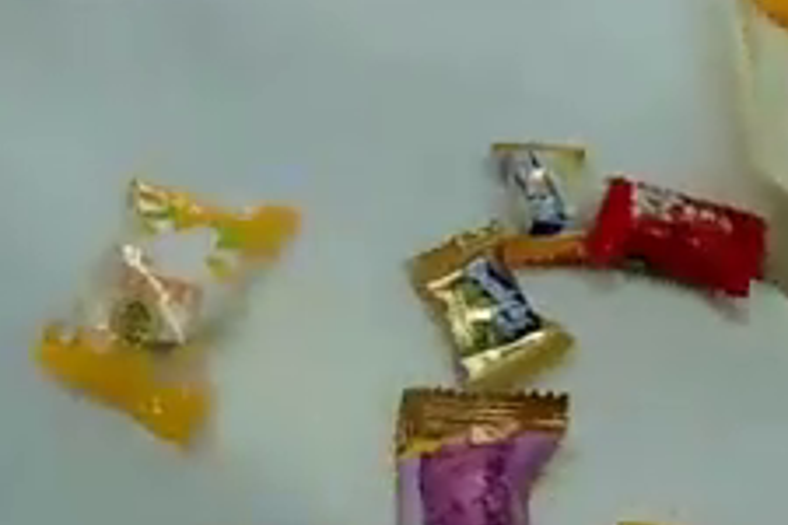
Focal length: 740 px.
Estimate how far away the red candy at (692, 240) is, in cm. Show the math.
Actual span ≈ 4.4 cm
Opposite edges: (596, 218), (764, 257)
Apparent span = √((764 - 596)² + (257 - 218)²) = 172 px
Depth = focal length × actual span / apparent span = 740 × 4.4 / 172 = 18.9 cm
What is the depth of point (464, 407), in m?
0.138
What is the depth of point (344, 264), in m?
0.197
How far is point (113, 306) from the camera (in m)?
0.178
